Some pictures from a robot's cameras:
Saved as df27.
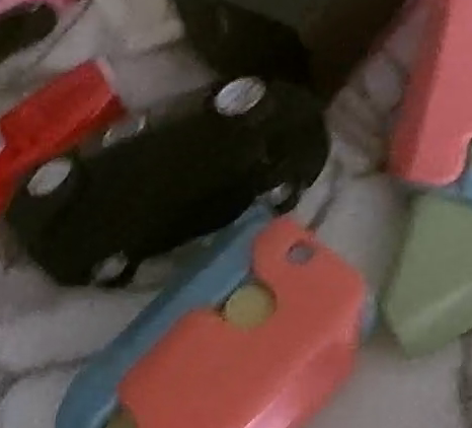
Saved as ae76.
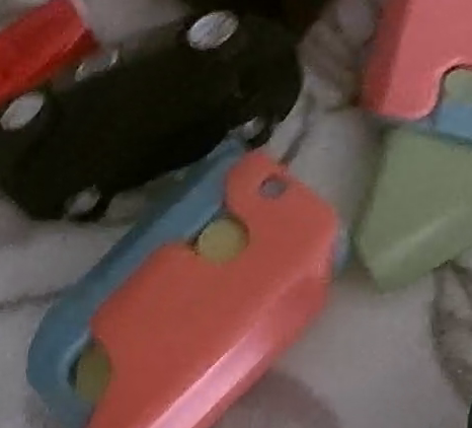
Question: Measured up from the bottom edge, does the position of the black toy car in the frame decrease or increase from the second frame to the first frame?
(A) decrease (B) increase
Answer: A

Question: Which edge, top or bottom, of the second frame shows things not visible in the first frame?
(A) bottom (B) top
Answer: A

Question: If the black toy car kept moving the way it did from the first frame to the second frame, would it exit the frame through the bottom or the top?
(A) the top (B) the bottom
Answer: A

